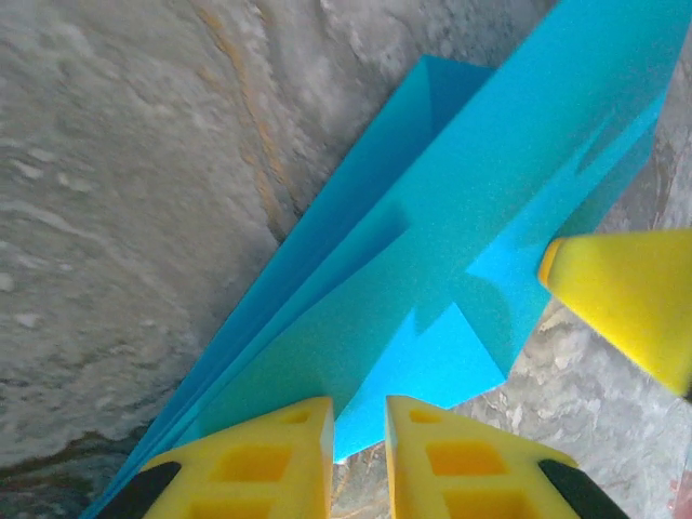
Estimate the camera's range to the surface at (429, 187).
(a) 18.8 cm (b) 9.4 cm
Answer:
(b) 9.4 cm
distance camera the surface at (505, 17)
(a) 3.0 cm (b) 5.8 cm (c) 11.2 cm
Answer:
(c) 11.2 cm
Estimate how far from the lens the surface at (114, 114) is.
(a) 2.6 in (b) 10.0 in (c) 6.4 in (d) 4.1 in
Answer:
(a) 2.6 in
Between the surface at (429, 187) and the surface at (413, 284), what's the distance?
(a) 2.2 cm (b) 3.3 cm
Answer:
(a) 2.2 cm
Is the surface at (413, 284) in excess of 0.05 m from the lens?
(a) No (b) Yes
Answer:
(b) Yes
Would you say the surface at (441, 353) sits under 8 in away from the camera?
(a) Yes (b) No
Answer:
(a) Yes
